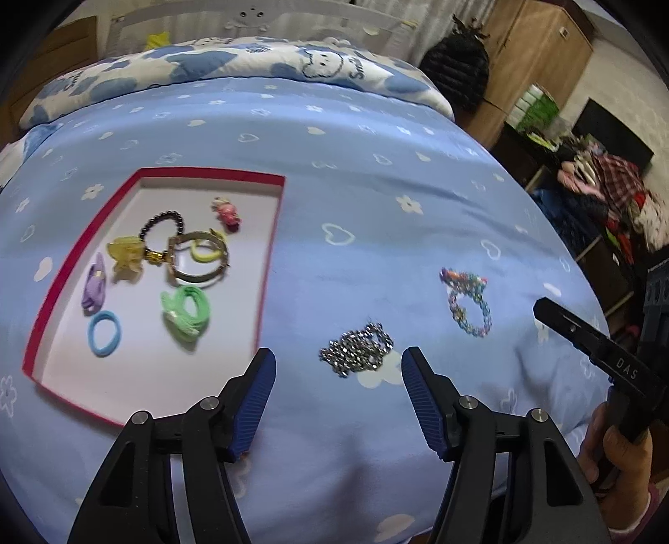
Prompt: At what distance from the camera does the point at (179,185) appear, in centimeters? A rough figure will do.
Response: I'd estimate 27 cm.

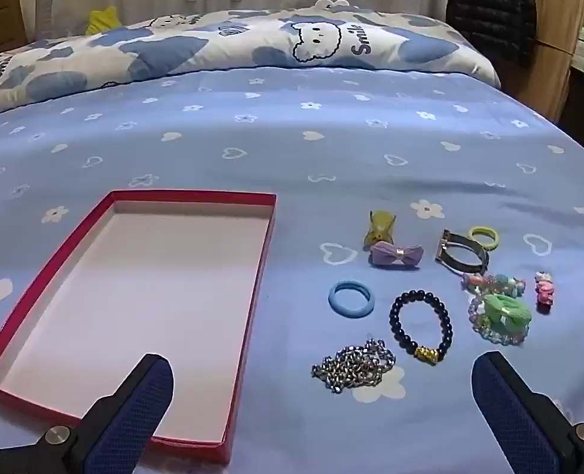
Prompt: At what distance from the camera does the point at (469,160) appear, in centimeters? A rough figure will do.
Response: I'd estimate 55 cm.

